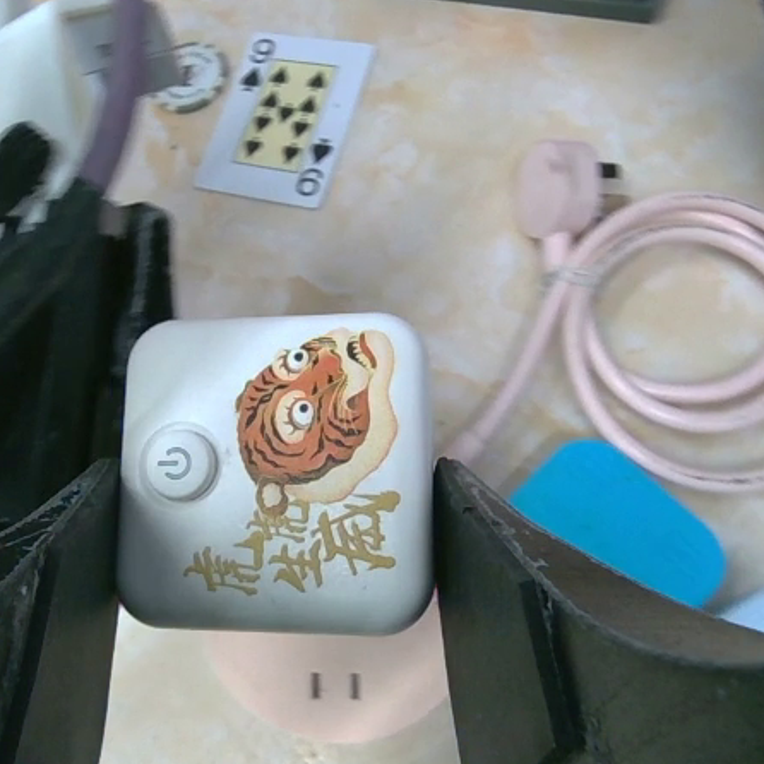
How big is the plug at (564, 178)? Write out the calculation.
Real size ≈ 3.7 cm
Endpoints: (559, 140), (573, 233)
Apparent size = sqrt((573 - 559)^2 + (233 - 140)^2) = 94 px
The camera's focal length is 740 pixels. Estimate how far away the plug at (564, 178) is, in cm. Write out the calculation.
Depth = focal length * real size / apparent size = 740 * 3.7 / 94 = 29.1 cm
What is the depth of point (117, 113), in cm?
13.6
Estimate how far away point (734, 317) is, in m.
0.271
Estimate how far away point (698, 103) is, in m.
0.300
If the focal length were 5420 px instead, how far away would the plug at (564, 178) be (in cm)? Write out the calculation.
Depth = focal length * real size / apparent size = 5420 * 3.7 / 94 = 213.3 cm
